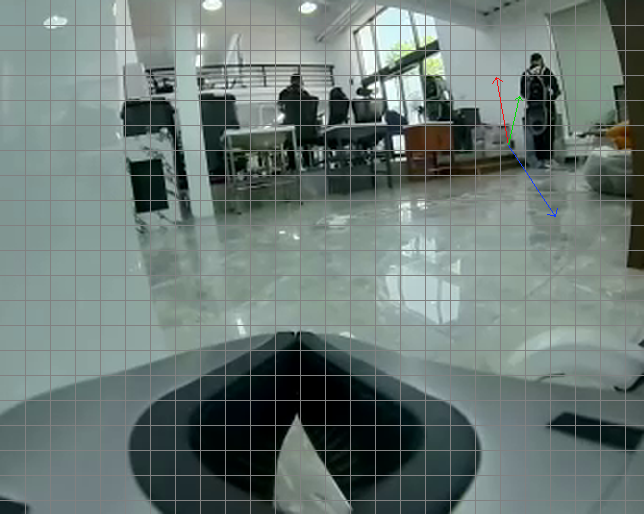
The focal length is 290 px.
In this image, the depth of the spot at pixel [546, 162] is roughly 3.69 m.
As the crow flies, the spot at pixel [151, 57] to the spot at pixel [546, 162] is 8.50 m.
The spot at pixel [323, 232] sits 1.55 m from the camera.
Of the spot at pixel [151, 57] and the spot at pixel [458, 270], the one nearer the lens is the spot at pixel [458, 270].
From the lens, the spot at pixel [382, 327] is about 0.65 m away.
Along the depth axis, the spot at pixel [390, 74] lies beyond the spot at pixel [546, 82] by 2.67 m.
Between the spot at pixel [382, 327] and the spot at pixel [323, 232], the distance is 0.96 m.
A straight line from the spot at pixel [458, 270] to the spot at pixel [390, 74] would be 6.61 m long.
